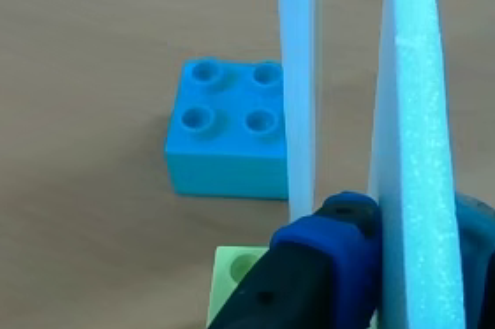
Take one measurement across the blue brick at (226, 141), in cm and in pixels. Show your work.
Real size ≈ 3.5 cm
Edge pixels: (226, 62), (226, 196)
Size in the image = 196 - 62 = 134 px
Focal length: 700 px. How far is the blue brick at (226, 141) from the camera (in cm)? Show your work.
Depth = focal length · real size / size in the image = 700 · 3.5 / 134 = 18.3 cm
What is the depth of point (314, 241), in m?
0.10
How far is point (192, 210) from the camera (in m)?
0.18
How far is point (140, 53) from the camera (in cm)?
21.2
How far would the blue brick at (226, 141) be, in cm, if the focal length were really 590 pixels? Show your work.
Depth = focal length · real size / size in the image = 590 · 3.5 / 134 = 15.4 cm
